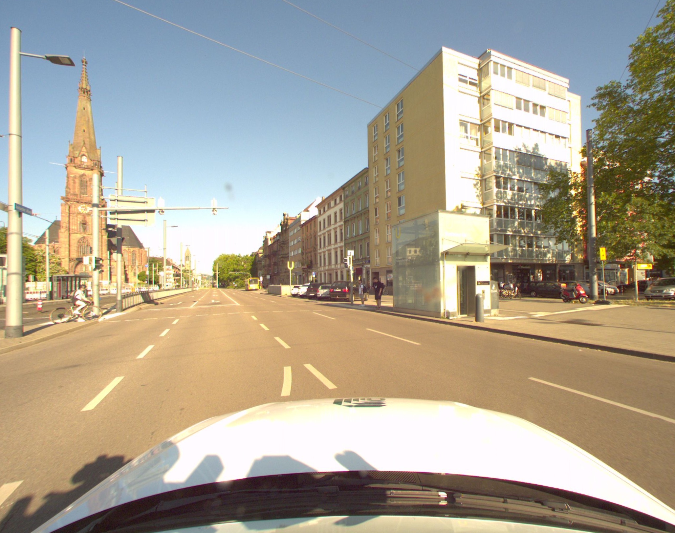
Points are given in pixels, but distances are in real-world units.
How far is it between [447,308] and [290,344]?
23.8 feet

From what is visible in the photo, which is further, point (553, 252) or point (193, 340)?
point (553, 252)

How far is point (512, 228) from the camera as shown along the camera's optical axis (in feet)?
97.3

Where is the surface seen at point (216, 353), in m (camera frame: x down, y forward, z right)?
(1.87, 7.02, -2.60)

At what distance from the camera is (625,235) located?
57.3 feet

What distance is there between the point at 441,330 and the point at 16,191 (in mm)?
13288

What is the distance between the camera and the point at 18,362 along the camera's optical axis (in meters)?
7.02

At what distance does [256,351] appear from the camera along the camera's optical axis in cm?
695

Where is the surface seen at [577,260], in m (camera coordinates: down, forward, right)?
(-0.70, 34.98, 27.59)

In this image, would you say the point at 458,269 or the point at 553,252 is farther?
the point at 553,252

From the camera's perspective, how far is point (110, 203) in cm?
1707

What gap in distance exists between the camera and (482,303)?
13.1m

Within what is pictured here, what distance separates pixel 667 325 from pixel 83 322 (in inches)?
877

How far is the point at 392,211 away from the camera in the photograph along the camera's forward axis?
3770 cm

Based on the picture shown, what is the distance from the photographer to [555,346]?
7.06 m

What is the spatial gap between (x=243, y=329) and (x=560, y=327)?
32.8ft

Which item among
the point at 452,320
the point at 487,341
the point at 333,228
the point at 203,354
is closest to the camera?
the point at 203,354

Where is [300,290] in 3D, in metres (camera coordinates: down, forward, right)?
(2.60, 34.83, -3.89)

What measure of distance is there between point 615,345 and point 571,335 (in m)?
1.17

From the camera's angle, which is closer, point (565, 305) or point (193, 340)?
point (193, 340)

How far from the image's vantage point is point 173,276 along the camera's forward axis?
59.3 meters

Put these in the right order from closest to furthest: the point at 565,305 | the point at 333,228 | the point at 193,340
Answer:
the point at 193,340, the point at 565,305, the point at 333,228

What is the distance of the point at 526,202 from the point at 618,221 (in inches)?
534
